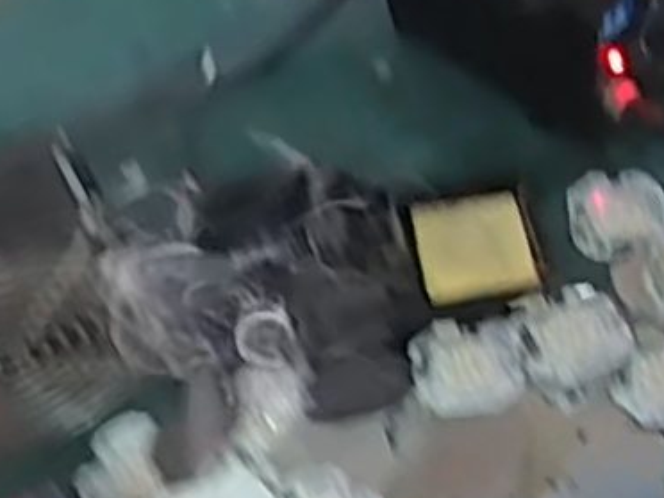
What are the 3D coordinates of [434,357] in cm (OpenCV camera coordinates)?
(4.5, 4.7, 46.9)

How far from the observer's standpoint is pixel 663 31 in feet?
1.683

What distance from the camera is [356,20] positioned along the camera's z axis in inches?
24.08

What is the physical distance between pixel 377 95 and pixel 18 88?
0.611 feet

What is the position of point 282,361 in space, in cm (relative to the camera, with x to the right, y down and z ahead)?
(-1.9, 4.8, 47.5)

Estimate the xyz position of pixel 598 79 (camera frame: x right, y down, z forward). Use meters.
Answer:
(0.125, -0.080, 0.505)

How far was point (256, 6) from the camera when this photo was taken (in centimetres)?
63.0

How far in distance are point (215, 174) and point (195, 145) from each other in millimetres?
19

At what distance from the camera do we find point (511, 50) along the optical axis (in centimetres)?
53.6

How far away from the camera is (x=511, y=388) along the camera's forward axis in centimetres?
45.0

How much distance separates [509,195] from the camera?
1.673 feet

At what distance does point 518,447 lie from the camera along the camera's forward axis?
43.7cm

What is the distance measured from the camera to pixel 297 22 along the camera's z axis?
62.3cm

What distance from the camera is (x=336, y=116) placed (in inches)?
22.97
